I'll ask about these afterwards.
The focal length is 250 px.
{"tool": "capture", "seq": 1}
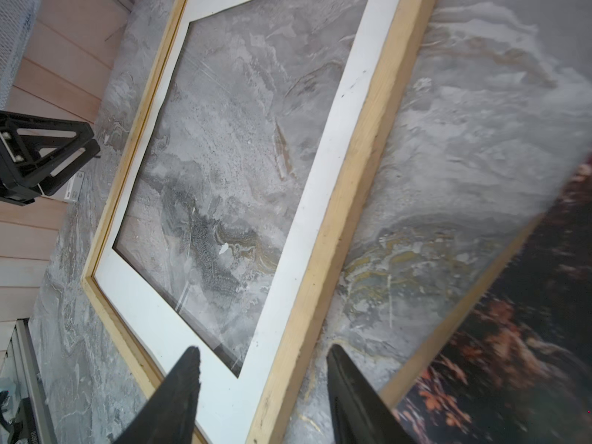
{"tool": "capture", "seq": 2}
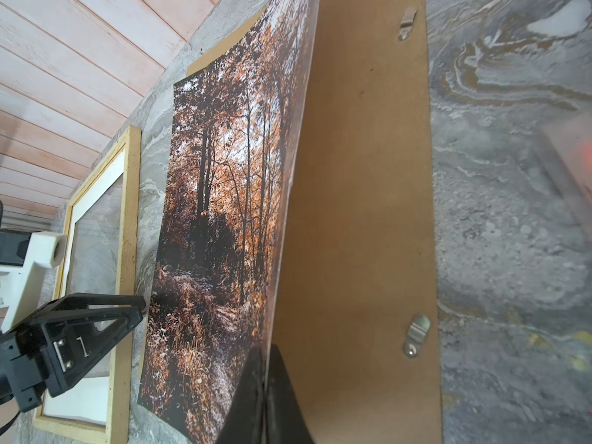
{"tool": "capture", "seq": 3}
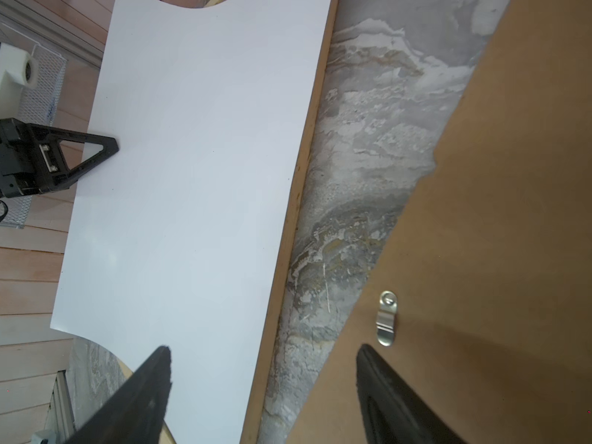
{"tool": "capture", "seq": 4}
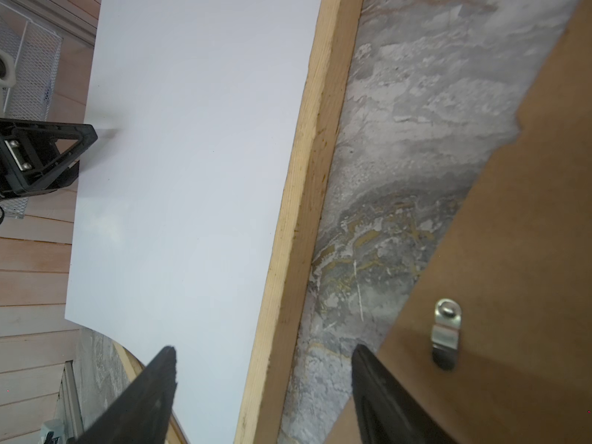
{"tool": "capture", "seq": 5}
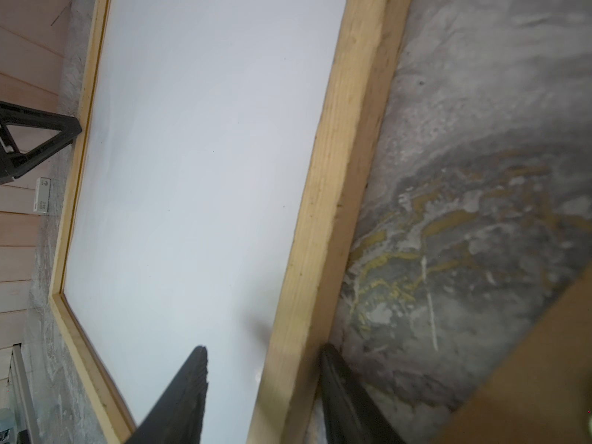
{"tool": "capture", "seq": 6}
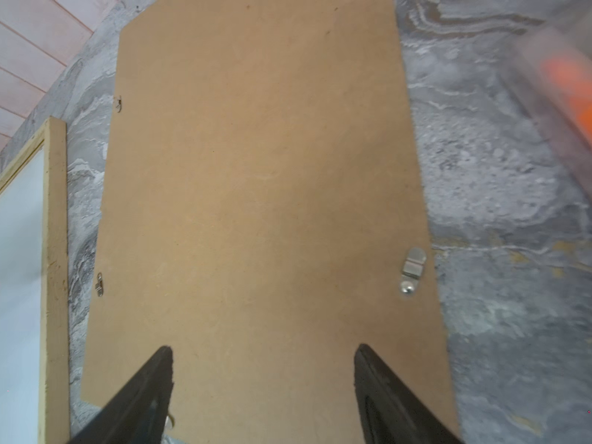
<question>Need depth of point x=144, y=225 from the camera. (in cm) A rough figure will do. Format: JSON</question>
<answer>{"value_cm": 22}</answer>
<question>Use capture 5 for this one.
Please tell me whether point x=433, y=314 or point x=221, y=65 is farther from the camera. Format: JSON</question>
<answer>{"value": "point x=221, y=65"}</answer>
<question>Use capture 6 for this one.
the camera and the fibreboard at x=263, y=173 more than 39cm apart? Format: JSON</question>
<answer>{"value": false}</answer>
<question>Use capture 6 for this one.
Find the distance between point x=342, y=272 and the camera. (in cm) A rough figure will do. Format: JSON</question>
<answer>{"value_cm": 15}</answer>
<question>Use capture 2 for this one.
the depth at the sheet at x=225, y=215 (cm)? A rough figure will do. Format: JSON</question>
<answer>{"value_cm": 24}</answer>
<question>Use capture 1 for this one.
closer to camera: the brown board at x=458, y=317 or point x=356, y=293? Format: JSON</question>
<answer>{"value": "brown board at x=458, y=317"}</answer>
